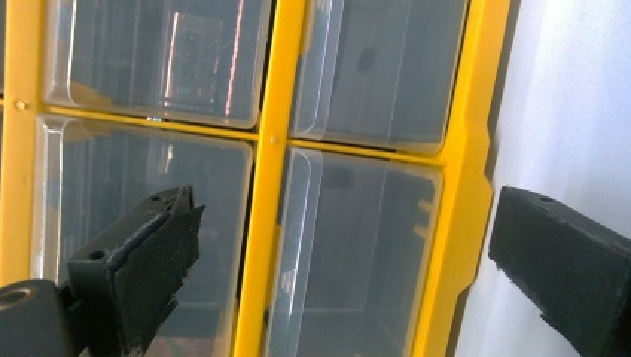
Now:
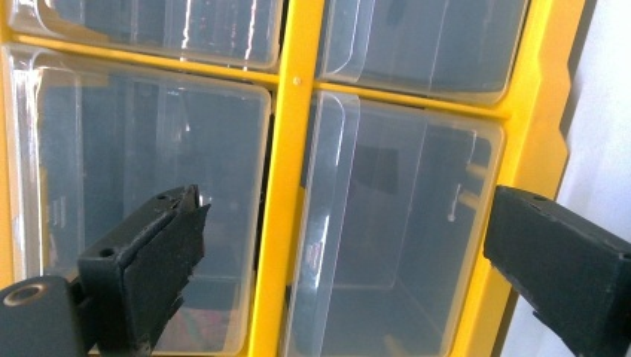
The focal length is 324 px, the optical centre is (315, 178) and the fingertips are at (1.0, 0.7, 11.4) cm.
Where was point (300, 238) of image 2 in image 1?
[276, 268]
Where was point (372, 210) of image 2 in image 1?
[343, 240]
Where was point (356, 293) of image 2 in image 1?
[330, 316]
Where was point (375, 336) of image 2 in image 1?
[346, 354]
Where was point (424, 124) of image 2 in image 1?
[381, 170]
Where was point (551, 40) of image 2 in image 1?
[472, 106]
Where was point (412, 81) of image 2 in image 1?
[370, 135]
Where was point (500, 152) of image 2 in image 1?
[441, 192]
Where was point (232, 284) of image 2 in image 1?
[217, 311]
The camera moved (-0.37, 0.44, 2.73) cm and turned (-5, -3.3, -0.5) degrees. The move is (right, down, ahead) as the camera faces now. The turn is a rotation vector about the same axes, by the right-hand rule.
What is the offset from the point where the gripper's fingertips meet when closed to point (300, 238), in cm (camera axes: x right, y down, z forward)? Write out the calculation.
Same point in image 1: (276, 268)
Lens distortion: small
Corrected for the turn = (276, 268) rotated by (5, 3.3, 0.5) degrees = (295, 238)
Disparity in x = 295 − 300 = -5 px, too small to triangulate
Depth by eye ≈ 12.8 cm
Right of the camera = (x − centre x) × depth / focal length = (300 − 315) × 12.8 / 324 = -0.6 cm
Down from the camera = (y − centre y) × depth / focal length = (238 − 178) × 12.8 / 324 = 2.4 cm
Offset = (right, down, depth) − fingertips = (-0.6, 2.4, 12.8) − (1.0, 0.7, 11.4) = (-1.6, 1.7, 1.4) cm
Between the fingers? no
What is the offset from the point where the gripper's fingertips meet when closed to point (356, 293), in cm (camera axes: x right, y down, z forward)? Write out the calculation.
Same point in image 1: (330, 316)
Lens distortion: small
Corrected for the turn = (330, 316) rotated by (5, 3.3, 0.5) degrees = (347, 284)
Disparity in x = 347 − 356 = -9 px, too small to triangulate
Depth by eye ≈ 14.1 cm
Right of the camera = (x − centre x) × depth / focal length = (356 − 315) × 14.1 / 324 = 1.8 cm
Down from the camera = (y − centre y) × depth / focal length = (293 − 178) × 14.1 / 324 = 5.0 cm
Offset = (right, down, depth) − fingertips = (1.8, 5.0, 14.1) − (1.0, 0.7, 11.4) = (0.8, 4.3, 2.7) cm
Between the fingers? no
